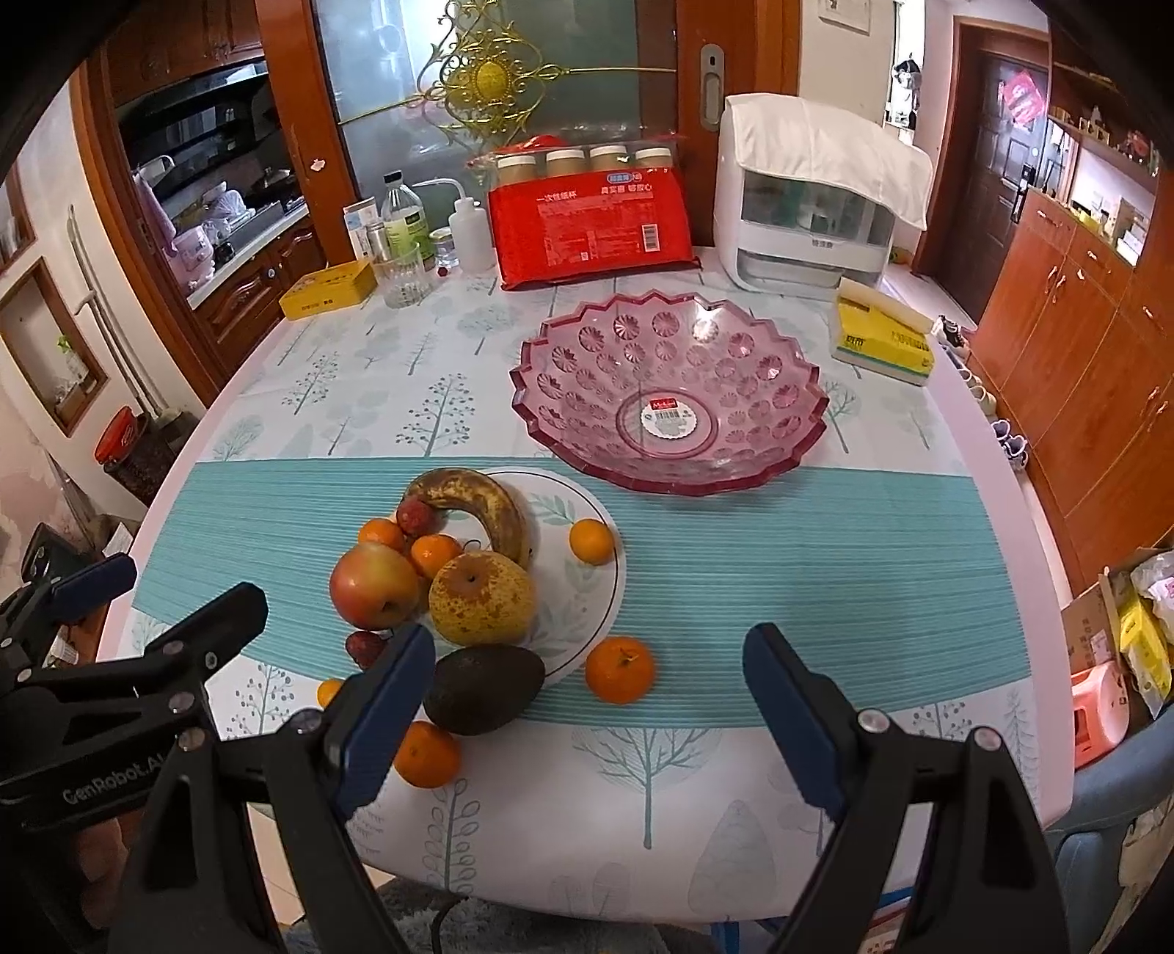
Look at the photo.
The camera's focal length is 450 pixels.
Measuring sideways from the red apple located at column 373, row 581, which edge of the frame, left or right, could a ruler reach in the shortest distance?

left

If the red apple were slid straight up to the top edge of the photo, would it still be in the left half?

yes

